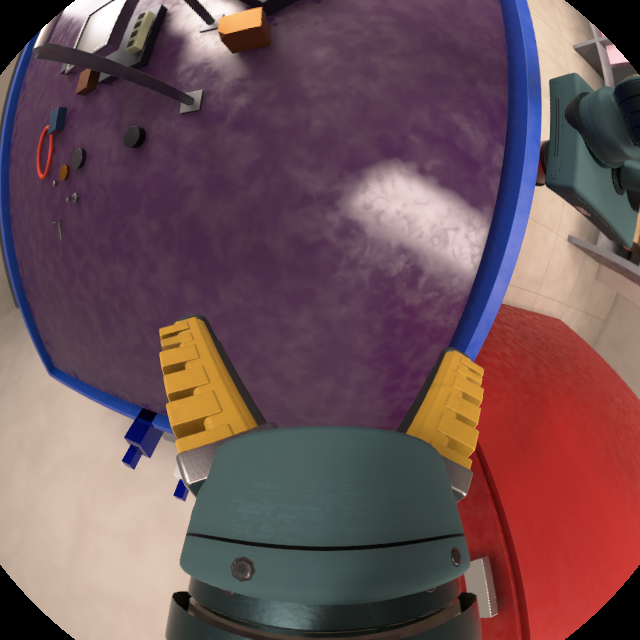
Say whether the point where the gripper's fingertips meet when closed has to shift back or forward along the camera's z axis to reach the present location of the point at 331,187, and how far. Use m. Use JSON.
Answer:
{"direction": "forward", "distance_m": 0.237}

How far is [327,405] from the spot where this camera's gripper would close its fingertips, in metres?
0.524

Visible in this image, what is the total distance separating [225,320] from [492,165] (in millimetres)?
617

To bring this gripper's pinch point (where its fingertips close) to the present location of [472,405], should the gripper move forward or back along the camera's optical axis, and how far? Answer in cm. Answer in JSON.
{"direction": "back", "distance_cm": 4.3}

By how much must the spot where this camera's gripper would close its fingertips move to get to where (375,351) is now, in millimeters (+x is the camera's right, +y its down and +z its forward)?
(116, 49, 392)

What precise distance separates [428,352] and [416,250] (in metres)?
0.236

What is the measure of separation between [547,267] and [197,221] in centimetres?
212.4

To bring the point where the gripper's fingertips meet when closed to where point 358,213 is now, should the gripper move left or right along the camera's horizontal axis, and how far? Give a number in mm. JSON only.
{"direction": "right", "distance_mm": 61}

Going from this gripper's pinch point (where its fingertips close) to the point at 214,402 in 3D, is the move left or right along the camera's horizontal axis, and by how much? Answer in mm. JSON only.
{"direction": "left", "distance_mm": 33}

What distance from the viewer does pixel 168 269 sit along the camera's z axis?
43.3 cm

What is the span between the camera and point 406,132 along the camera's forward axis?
0.973 feet

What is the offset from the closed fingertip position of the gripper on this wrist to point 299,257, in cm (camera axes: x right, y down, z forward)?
(-3.9, -12.9, 29.9)

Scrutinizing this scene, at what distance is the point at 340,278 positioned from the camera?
0.432 m

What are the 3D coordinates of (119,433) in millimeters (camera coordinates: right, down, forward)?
(-1251, 708, 1030)

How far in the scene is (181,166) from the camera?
0.331m

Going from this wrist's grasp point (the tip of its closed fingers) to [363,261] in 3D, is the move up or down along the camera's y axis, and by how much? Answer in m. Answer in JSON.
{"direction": "up", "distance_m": 0.122}

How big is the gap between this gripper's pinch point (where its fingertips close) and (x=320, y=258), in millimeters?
324

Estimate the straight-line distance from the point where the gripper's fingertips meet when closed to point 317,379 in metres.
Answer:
0.454

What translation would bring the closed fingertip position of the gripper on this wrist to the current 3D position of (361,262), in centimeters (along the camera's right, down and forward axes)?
(7.0, -12.0, 29.9)

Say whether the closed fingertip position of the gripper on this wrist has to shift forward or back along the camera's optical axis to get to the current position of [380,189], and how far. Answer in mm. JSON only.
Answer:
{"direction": "forward", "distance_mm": 234}
